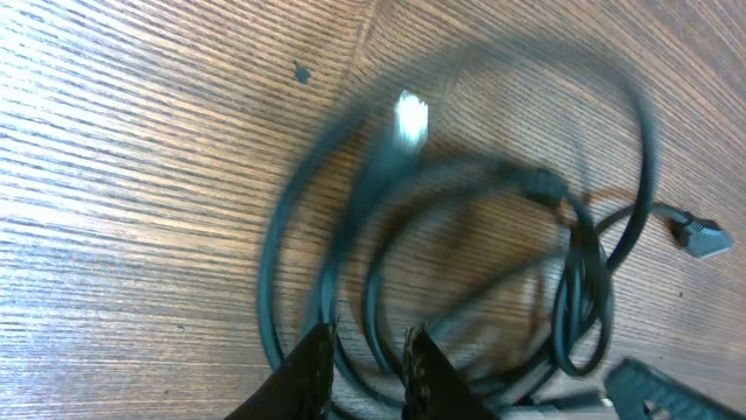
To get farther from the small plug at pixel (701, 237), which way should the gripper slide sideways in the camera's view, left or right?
left
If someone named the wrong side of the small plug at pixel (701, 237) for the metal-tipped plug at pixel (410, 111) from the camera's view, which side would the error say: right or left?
right
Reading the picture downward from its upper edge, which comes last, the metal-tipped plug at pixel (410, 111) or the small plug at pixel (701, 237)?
the small plug
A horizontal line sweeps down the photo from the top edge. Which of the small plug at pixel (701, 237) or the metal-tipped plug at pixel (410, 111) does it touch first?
the metal-tipped plug
